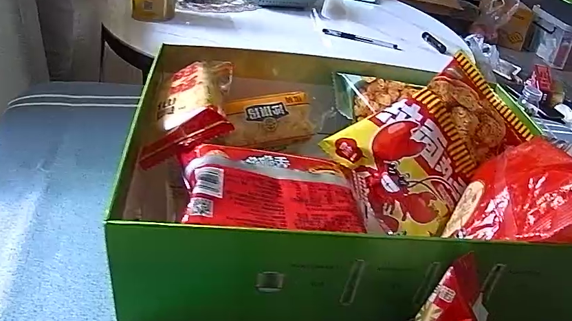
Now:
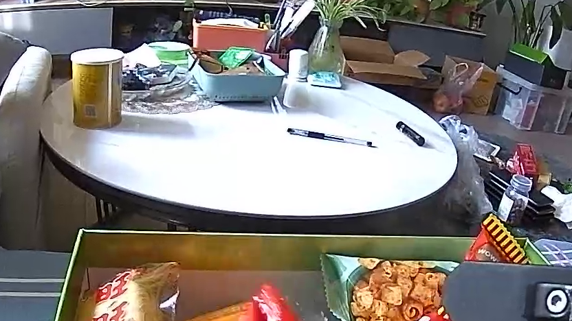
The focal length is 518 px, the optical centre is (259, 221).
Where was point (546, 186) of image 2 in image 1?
[560, 103]
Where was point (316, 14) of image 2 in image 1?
out of view
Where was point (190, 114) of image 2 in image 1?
[236, 14]
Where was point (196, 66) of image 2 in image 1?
out of view
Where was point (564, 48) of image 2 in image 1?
out of view
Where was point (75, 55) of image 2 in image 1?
out of view
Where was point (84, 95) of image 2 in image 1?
out of view
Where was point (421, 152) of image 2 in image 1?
[442, 58]
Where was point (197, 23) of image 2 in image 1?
out of view
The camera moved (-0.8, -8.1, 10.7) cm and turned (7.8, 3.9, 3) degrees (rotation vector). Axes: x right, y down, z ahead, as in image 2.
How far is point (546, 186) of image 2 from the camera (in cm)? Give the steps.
In image 1: (560, 103)
Lens distortion: too large to triangulate
Depth ≈ 93.8 cm
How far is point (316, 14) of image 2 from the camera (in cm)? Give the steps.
In image 1: out of view, so can't triangulate
Depth ≈ 115.9 cm
